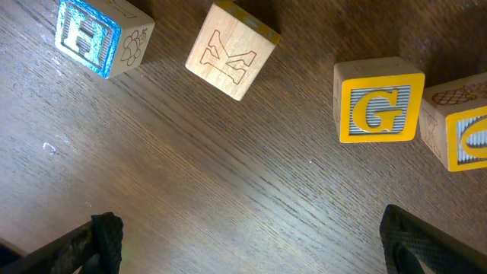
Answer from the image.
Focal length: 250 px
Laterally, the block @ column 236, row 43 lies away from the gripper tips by 0.1 inches to the left.
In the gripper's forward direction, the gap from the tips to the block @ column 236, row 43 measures 1.6 inches.
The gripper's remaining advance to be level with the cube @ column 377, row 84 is 1.2 inches.
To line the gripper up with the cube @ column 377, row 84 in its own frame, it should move 2.2 inches to the right and 1.9 inches up.
